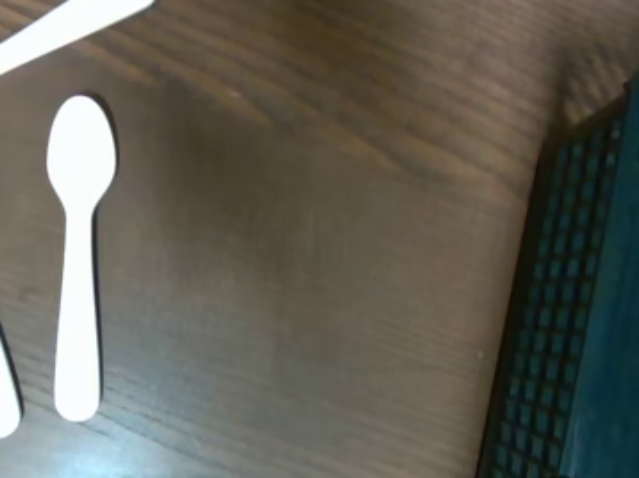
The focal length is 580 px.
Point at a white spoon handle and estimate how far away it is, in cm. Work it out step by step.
Pixel: (77, 329)
Endpoints: (77, 213), (77, 421)
Apparent size = 421 − 213 = 208 px
True size ≈ 10.7 cm
Depth = focal length × true size / apparent size = 580 × 10.7 / 208 = 29.8 cm
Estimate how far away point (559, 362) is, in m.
0.257
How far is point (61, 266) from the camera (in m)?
0.297
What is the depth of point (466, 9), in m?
0.319
